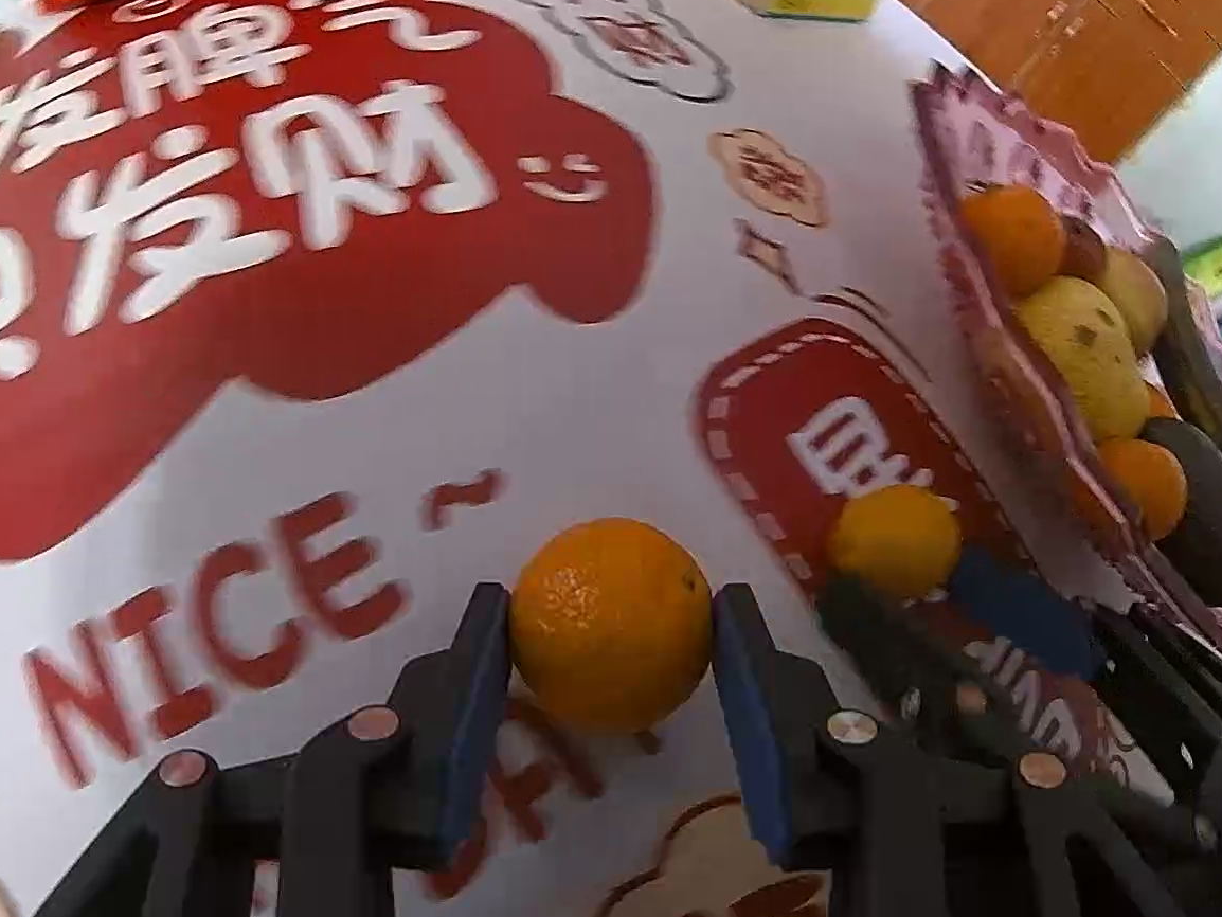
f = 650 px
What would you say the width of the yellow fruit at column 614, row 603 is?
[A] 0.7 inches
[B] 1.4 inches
B

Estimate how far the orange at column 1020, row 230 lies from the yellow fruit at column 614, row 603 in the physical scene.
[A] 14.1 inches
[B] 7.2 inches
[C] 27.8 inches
B

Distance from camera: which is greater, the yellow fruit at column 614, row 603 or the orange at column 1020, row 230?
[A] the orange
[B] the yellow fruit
A

